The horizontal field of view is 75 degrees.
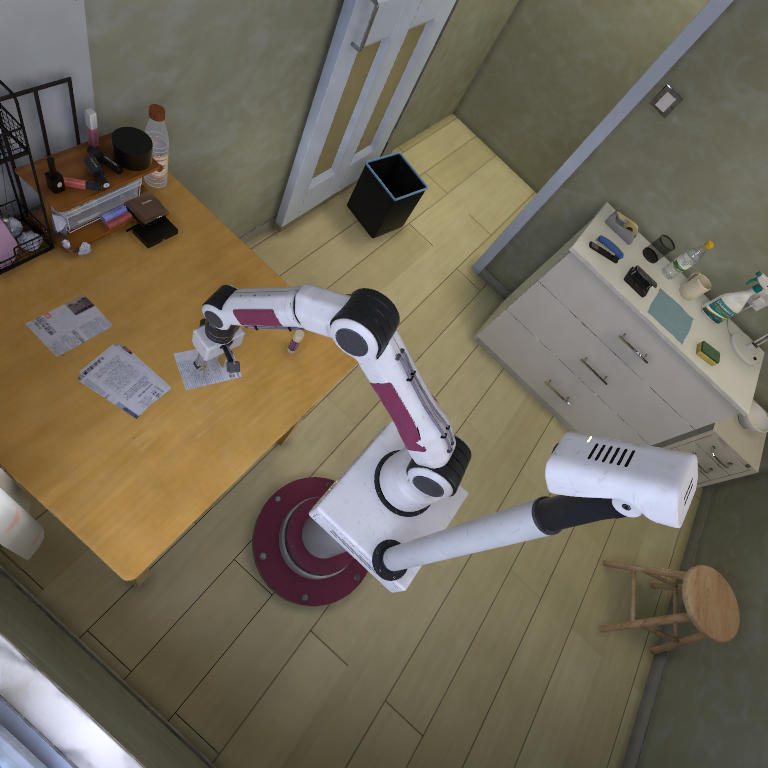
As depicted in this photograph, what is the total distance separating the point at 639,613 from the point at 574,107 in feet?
9.501

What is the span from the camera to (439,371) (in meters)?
2.569

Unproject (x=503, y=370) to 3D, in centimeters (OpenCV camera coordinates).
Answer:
(65.3, -7.4, 274.7)

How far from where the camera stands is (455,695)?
6.395 ft

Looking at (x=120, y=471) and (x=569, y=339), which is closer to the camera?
(x=120, y=471)

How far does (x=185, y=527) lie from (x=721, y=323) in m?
2.342

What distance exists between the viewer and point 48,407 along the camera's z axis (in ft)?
3.599

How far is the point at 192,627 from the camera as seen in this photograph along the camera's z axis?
1702mm

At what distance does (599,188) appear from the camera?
229.4 cm

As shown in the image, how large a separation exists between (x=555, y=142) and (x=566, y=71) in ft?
1.328

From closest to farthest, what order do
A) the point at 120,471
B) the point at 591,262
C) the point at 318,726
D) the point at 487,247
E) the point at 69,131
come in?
1. the point at 120,471
2. the point at 69,131
3. the point at 318,726
4. the point at 591,262
5. the point at 487,247

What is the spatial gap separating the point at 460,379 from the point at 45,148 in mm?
1936

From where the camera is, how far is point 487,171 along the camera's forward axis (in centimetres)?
344.4

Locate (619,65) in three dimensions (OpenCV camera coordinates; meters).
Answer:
(1.330, -1.798, 2.839)

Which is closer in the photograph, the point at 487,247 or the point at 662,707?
the point at 662,707

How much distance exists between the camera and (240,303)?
0.952 metres

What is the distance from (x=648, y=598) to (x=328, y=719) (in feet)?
5.549

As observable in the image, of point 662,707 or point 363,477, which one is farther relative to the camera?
point 662,707

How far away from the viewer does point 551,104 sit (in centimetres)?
316.3

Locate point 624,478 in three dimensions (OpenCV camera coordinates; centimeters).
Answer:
(25.5, 10.0, 53.4)

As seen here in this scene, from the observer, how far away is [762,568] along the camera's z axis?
227.7cm

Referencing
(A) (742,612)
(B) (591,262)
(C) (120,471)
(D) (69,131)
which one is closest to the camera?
(C) (120,471)

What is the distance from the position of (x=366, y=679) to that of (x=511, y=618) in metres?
0.699
